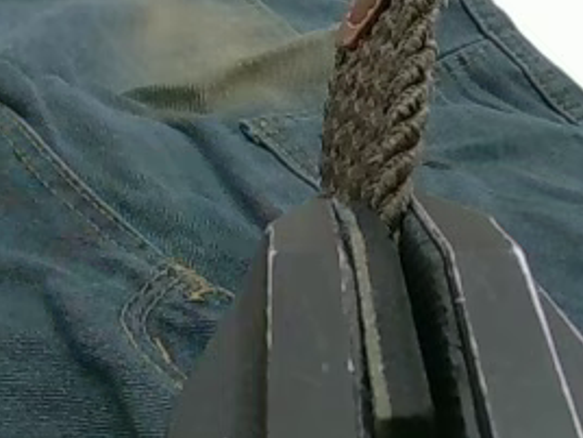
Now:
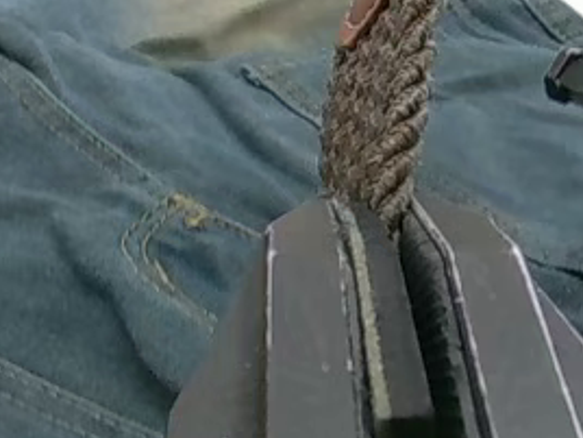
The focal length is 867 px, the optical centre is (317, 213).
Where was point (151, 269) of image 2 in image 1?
[152, 347]
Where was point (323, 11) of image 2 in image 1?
[323, 68]
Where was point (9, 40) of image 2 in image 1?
[2, 83]
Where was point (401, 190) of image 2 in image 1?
on the gripper
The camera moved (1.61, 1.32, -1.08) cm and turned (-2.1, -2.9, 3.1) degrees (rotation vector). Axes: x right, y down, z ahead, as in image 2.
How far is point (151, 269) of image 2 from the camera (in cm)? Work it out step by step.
Match in image 1: (152, 347)
Lens distortion: small
Without the rotation = (152, 347) rotated by (2.1, 2.9, -3.1) degrees = (204, 321)
Disparity in x = 204 - 151 = 53 px
Pixels from centre = 204 - 317 = -113 px
Depth = (focal length * move right - pixels from centre * move ahead) / disparity = (867 * 1.61 - (-113) * (-1.08)) / 53 = (1395.87 - 122.04) / 53 = 1273.83 / 53 = 24.0 cm
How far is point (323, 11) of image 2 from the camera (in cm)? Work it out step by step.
Match in image 1: (323, 68)
Lens distortion: small
Without the rotation = (323, 68) rotated by (2.1, 2.9, -3.1) degrees = (358, 34)
Disparity in x = 358 - 323 = 35 px
Pixels from centre = 358 - 317 = 41 px
Depth = (focal length * move right - pixels from centre * move ahead) / disparity = (867 * 1.61 - 41 * (-1.08)) / 35 = (1395.87 - (-44.28)) / 35 = 1440.15 / 35 = 41.1 cm
